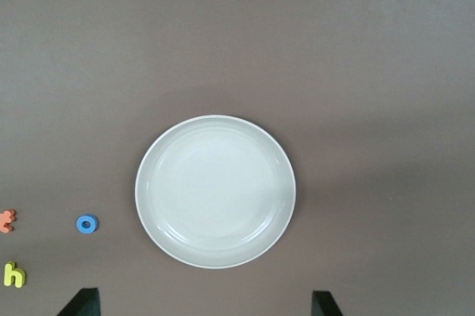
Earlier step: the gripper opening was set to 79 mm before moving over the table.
**How far forward, along the gripper's axis, is the beige plate at (x=215, y=190) from the tips of the jaws? Measure in mm. Reply in plain English.**
The fingertips would come level with the beige plate at (x=215, y=190) after a forward move of 303 mm.

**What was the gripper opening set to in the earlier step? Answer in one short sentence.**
The gripper opening was set to 79 mm.

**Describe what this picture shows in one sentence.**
A pale round plate sits on a plain grey-brown surface, with a few small colourful letter-like pieces to its left and dark gripper tips at the bottom edge.

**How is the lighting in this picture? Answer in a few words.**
Dim and soft, with faint shadows.

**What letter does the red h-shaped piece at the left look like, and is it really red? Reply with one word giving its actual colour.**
Yellow

